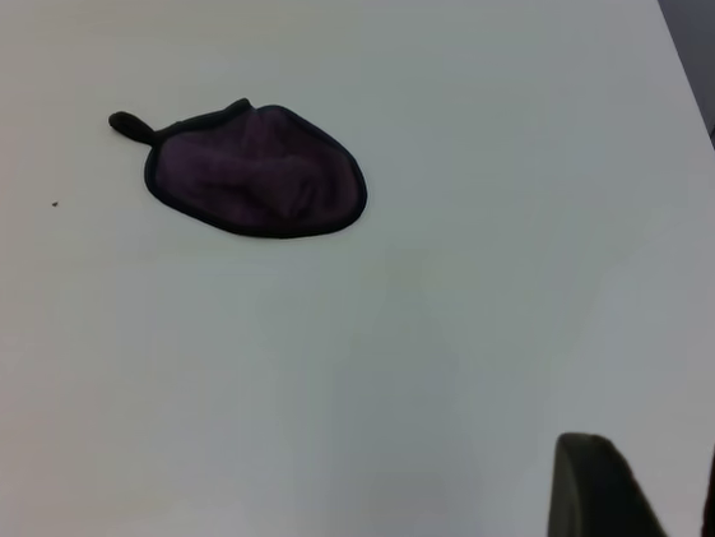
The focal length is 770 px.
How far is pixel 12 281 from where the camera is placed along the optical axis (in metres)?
0.529

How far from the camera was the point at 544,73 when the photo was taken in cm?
67.2

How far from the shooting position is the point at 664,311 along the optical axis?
1.811ft

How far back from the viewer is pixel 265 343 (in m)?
0.517

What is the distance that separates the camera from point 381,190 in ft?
1.945

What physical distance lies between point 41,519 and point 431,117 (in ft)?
1.335

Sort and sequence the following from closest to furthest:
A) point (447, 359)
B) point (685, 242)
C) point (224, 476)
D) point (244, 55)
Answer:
point (224, 476) < point (447, 359) < point (685, 242) < point (244, 55)

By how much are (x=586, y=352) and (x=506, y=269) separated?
0.081 meters

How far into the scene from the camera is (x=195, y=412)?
48.8 cm

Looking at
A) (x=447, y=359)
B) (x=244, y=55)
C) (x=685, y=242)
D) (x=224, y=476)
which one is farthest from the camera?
(x=244, y=55)

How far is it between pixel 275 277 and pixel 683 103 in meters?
0.382

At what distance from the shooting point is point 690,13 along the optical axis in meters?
0.911

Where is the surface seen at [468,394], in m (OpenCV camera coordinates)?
(0.073, 0.083, 0.507)

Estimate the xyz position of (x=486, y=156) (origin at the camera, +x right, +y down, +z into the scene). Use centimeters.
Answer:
(10.2, -8.9, 61.8)

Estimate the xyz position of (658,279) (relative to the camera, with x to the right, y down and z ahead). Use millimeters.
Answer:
(218, 8, 566)

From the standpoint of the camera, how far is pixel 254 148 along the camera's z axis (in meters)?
0.583

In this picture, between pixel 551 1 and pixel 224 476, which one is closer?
pixel 224 476

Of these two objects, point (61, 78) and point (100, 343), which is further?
point (61, 78)

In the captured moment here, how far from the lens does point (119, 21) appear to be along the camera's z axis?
2.199ft

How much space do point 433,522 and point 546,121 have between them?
0.344 meters

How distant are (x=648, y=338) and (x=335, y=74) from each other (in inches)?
12.82

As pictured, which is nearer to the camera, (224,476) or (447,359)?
(224,476)

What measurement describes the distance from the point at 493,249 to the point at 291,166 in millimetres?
161
